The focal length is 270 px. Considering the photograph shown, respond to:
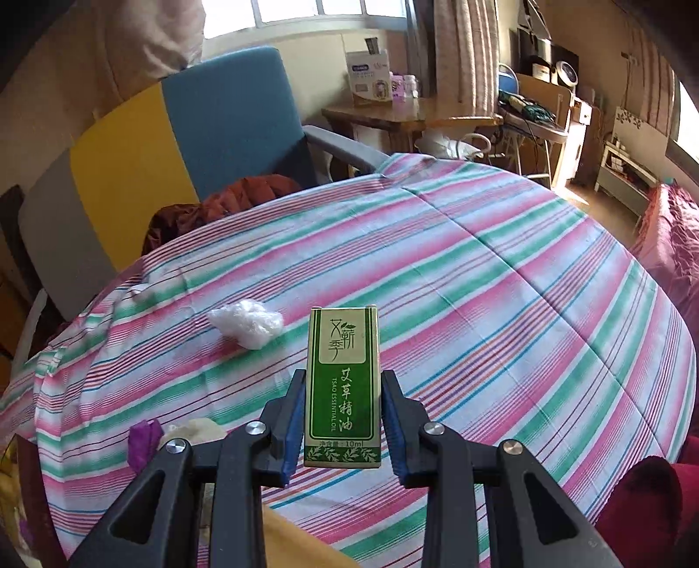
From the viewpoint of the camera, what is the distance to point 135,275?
0.312 metres

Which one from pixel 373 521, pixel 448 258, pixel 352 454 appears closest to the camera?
pixel 352 454

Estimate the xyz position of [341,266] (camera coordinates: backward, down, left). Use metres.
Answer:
(-0.281, -0.041, 0.002)

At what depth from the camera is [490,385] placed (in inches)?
6.97

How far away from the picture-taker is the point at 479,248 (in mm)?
273

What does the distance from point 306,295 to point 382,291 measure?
0.240 ft

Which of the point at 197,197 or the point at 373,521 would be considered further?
the point at 197,197

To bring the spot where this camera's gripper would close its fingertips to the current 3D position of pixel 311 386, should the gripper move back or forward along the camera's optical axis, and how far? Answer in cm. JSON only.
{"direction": "back", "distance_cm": 1.9}

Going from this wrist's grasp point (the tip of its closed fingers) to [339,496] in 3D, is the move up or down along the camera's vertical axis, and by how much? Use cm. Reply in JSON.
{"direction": "down", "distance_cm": 8.9}

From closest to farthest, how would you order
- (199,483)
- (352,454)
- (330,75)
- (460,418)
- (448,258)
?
(199,483), (352,454), (460,418), (448,258), (330,75)

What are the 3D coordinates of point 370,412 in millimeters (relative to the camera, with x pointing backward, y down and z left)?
(-103, 44, -11)

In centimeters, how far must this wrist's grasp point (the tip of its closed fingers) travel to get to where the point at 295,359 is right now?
9.9

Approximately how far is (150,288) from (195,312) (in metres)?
0.082

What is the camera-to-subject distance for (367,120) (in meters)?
0.676

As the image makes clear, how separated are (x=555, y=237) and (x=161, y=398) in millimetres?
498

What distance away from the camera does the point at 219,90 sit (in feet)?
1.729

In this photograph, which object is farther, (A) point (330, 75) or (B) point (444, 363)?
(A) point (330, 75)

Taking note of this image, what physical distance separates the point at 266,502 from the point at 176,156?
828 mm

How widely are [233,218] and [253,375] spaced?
0.236m

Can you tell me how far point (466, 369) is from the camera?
0.620 feet

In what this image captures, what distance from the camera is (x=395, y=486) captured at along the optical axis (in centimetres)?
14.4

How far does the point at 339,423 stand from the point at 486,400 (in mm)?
130

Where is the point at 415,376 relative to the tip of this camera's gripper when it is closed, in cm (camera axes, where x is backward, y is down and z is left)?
(-6.5, 1.8, -5.4)

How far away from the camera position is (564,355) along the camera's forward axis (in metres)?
0.176

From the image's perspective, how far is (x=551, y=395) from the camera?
0.520 feet

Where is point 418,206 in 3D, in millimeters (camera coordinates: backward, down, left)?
(-339, -135, -102)

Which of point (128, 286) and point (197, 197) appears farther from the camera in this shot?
point (197, 197)
